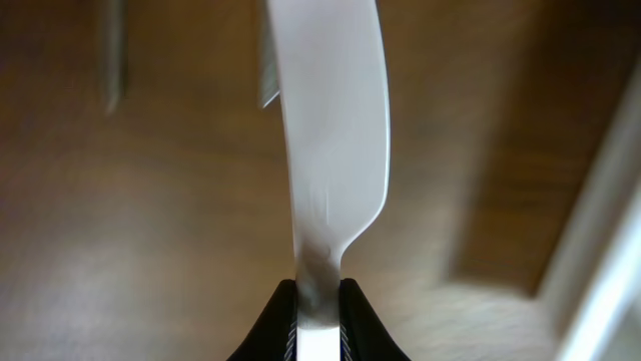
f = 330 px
Operator: Say the depth of the spot at pixel (x=70, y=119).
Robot: 145 millimeters.
Operator: Guess how far the spot at pixel (x=287, y=260) is from the lens.
Robot: Estimated at 180 millimeters.
Operator: In three-dimensional space, how far apart are the spot at pixel (x=562, y=120) and the spot at pixel (x=399, y=128)?
Robot: They're about 89 millimeters apart.
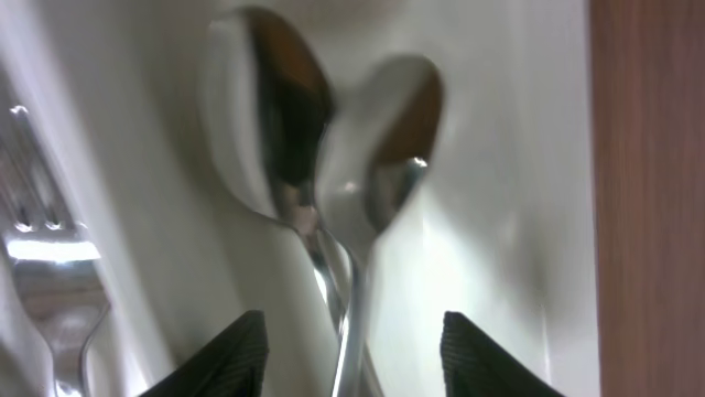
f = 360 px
Operator: Say the depth of the spot at pixel (x=167, y=350).
Robot: 80 millimeters.
Operator: Guess how far the spot at pixel (x=655, y=312) is from the lens.
Robot: Estimated at 205 millimeters.
Operator: In three-dimensional space, how far apart are the spot at pixel (x=686, y=294) and the spot at pixel (x=33, y=376)?
Robot: They're about 318 millimeters apart.
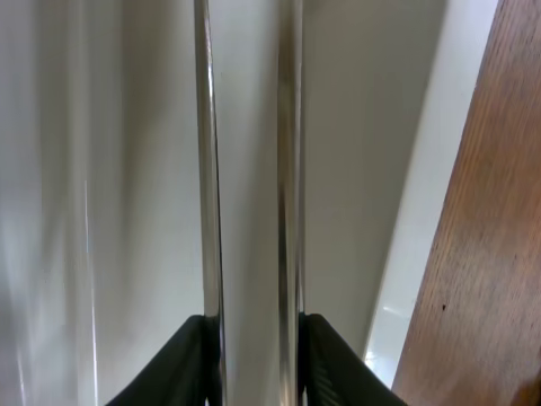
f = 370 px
Operator: Say the depth of the spot at pixel (x=192, y=263).
Robot: 137 millimeters.
Operator: Guess how far the spot at pixel (x=399, y=341) is from the lens.
Robot: Estimated at 119 millimeters.
Operator: In three-dimensional space, how far apart are the spot at pixel (x=120, y=162) and the spot at pixel (x=80, y=184)?
Robot: They're about 14 millimeters apart.
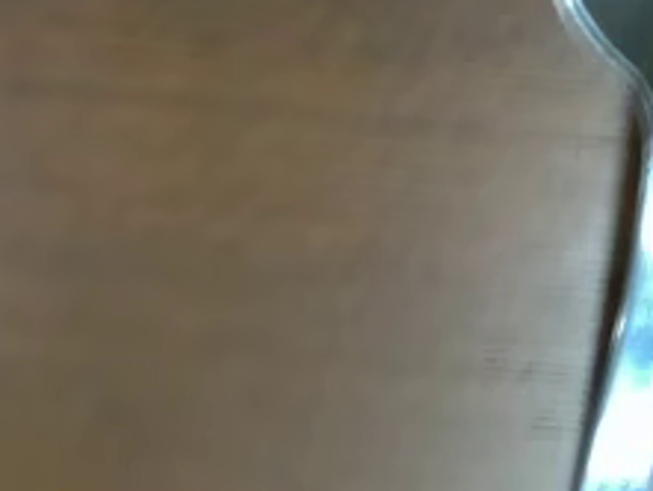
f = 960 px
Operator: Say the depth of the spot at pixel (x=364, y=178).
Robot: 146 millimeters.
Operator: Guess how far the spot at pixel (x=486, y=96) is from the lens.
Robot: Estimated at 135 millimeters.
Operator: In three-dimensional space, how far apart are the spot at pixel (x=163, y=246) and the spot at pixel (x=486, y=96)?
Robot: They're about 58 millimeters apart.
